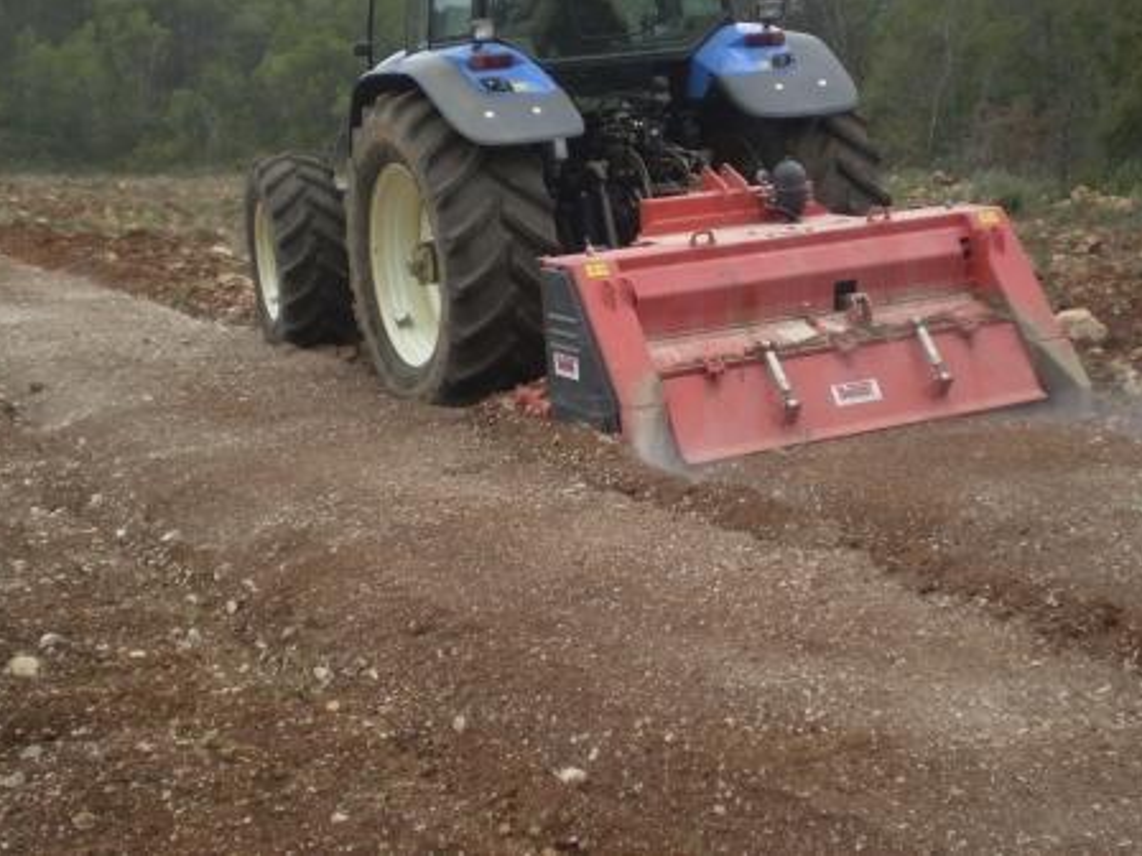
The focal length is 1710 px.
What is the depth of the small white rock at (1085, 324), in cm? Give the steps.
Endpoints: (1062, 309), (1102, 344)
Actual span ≈ 21.1 cm
Apparent span = √((1102 - 1062)² + (344 - 309)²) = 53 px
Depth = focal length × actual span / apparent span = 1710 × 21.1 / 53 = 680.8 cm
